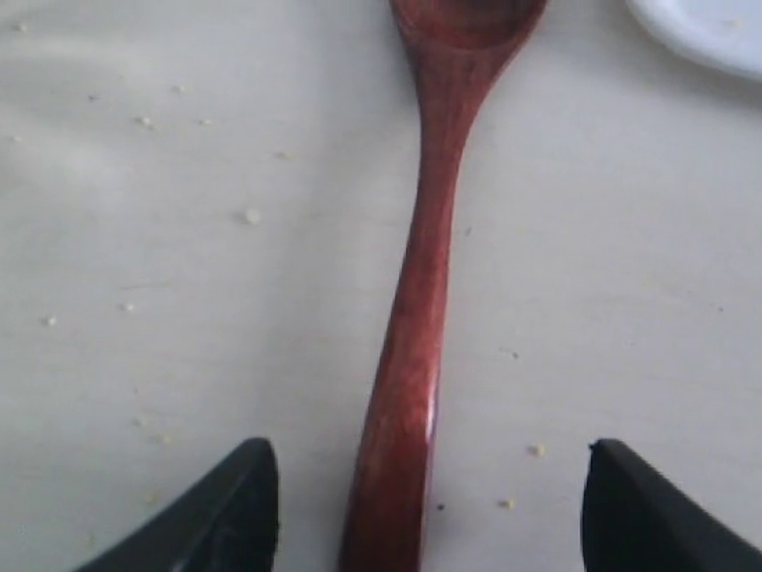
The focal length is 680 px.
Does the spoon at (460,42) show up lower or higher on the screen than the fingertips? In the image, the spoon at (460,42) appears higher than the fingertips.
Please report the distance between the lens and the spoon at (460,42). 0.172m from the camera.
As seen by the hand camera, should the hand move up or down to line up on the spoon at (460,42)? I'd say up.
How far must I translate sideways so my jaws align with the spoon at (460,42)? Probably 0.007m to the right.
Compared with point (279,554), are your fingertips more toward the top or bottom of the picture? The fingertips are nearer the top of the picture than point (279,554).
